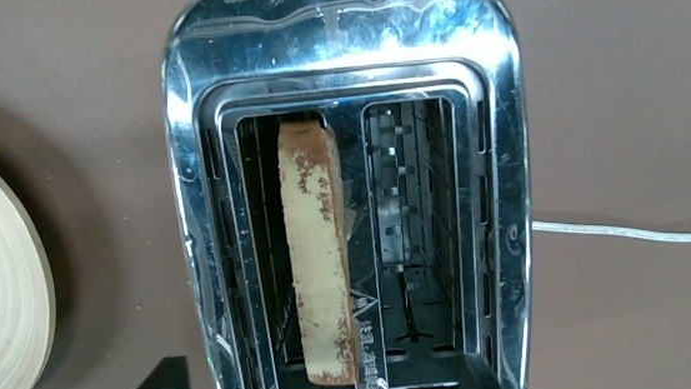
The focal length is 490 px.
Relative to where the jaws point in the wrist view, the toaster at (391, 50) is 11.0 cm up.
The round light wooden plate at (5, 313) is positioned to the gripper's left.
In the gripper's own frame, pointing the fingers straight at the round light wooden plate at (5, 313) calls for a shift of 27.1 cm left and 6.6 cm down.
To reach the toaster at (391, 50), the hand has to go right.
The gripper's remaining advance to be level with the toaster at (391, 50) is 3.7 cm.
